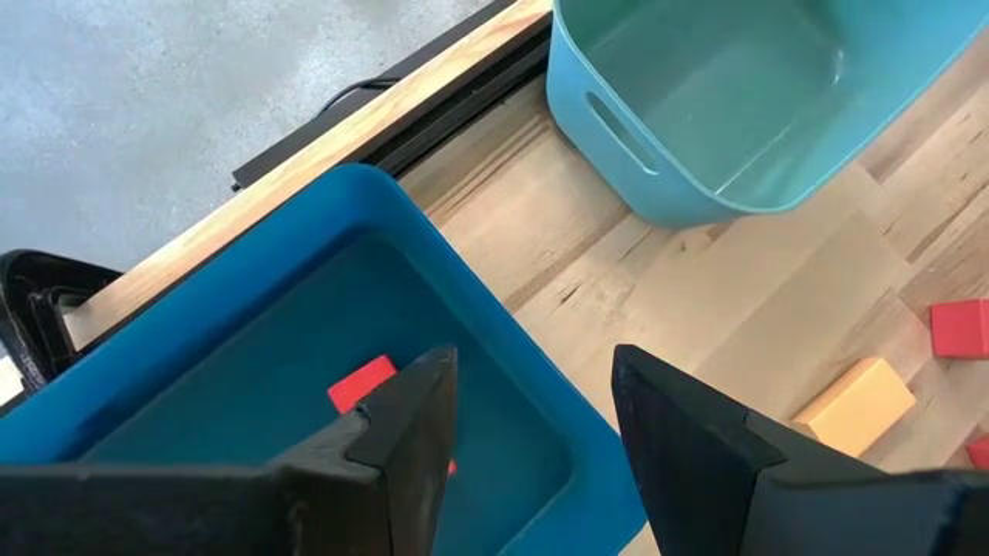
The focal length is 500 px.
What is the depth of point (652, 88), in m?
0.292
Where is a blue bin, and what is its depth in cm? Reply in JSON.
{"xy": [342, 286], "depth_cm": 25.4}
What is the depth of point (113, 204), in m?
1.056
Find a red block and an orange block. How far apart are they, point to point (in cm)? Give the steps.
Red block: at (960, 317), depth ≈ 27.5 cm
Orange block: at (867, 400), depth ≈ 26.3 cm
Offset across the image ≈ 7.4 cm
Depth offset = 27.5 - 26.3 = 1.2 cm
Distance = √(offset across the image² + depth offset²) = √(7.4² + 1.2²) = 7.5 cm
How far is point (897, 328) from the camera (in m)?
0.288
